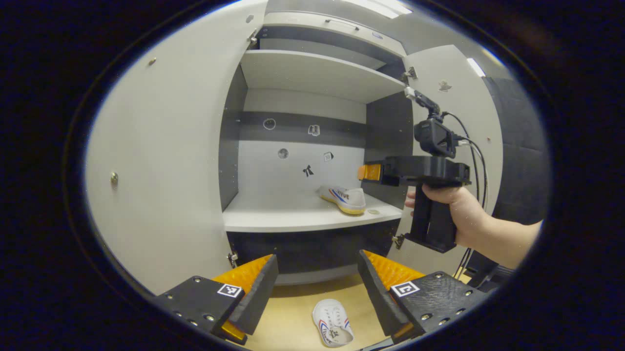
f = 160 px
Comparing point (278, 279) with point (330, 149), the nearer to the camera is point (278, 279).
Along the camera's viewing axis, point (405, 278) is 8 centimetres out.
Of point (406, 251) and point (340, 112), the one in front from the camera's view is point (406, 251).
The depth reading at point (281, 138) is 50 centimetres.
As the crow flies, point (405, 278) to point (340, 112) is 58 centimetres.
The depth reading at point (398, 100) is 40 centimetres.
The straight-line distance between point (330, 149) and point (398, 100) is 32 centimetres.
